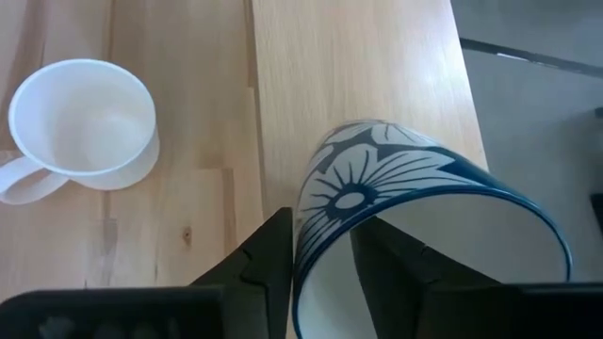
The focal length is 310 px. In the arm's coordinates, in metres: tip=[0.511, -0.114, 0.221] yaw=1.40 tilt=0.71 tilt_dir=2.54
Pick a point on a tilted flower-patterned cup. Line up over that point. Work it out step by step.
Tilted flower-patterned cup: pixel (396, 189)
Where the gripper would land: (329, 218)
Gap right in the image: about 0.004 m
Gap up in the image: about 0.005 m
Image right, in the arm's axes = (cos(yaw), sin(yaw)) = (cos(1.40), sin(1.40)) = (0.170, 0.985)
Image up, in the arm's axes = (-sin(yaw), cos(yaw)) = (-0.985, 0.170)
Move = gap right * image right + gap up * image up = 0.004 * (0.170, 0.985) + 0.005 * (-0.985, 0.170) = (-0.004, 0.005) m
Target = tip + move = (0.511, -0.114) + (-0.004, 0.005) = (0.507, -0.109) m
Distance to move = sqrt((-0.004)^2 + 0.005^2) = 0.006 m
Lined up before the move (within 0.02 m)? 0.006 < 0.02, so yes
